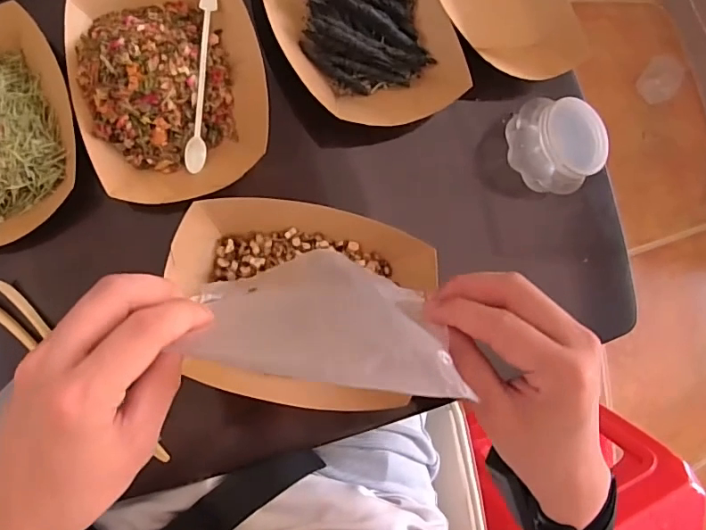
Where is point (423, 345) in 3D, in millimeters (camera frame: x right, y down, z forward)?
(31, 34, 239)

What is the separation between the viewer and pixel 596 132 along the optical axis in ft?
1.179

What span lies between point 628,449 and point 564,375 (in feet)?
1.970

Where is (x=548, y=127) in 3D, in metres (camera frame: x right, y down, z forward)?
(0.136, -0.095, 0.350)

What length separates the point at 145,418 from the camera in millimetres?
219

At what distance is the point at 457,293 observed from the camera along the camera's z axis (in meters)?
0.281

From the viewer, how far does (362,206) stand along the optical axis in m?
4.886

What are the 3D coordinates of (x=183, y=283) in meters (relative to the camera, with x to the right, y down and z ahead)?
(-0.107, 0.011, 0.336)

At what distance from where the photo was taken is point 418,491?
45.0 cm

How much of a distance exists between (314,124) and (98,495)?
0.304 m

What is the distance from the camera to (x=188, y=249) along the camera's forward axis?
1.083 feet

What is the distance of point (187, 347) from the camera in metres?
0.230

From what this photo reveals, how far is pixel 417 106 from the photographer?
1.205 feet

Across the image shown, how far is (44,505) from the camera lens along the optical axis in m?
0.184
